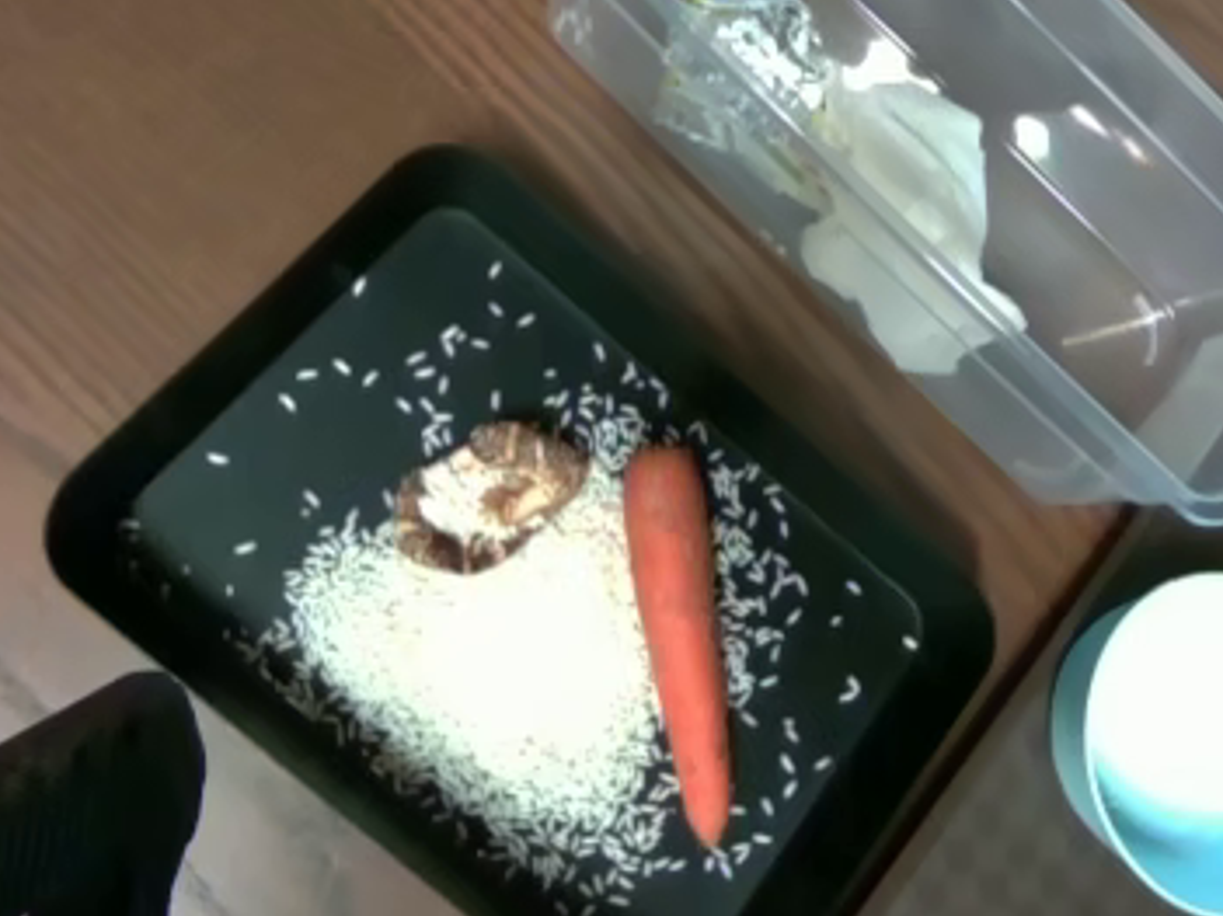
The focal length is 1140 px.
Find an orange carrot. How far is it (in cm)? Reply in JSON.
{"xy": [670, 531], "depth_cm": 38.8}
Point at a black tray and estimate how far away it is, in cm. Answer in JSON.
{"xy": [454, 242], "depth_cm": 41.7}
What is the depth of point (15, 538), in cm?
35.9
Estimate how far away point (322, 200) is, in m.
0.411
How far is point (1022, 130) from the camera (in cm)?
48.1
